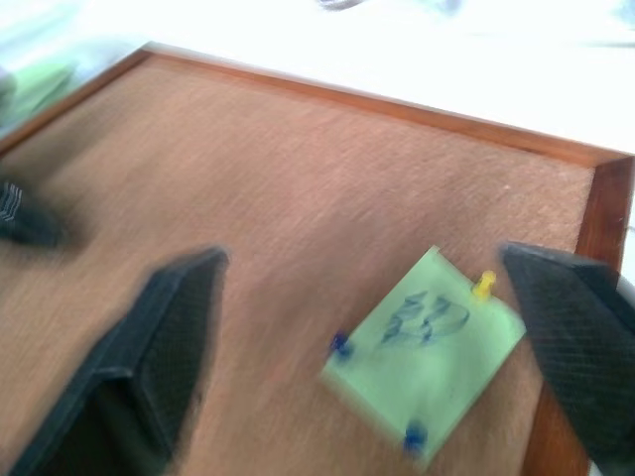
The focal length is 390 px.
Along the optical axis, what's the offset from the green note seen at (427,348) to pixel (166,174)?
~0.087 m
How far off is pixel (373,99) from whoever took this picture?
~0.285 m
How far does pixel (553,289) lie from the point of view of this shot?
~0.080 m
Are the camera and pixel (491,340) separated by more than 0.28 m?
nope
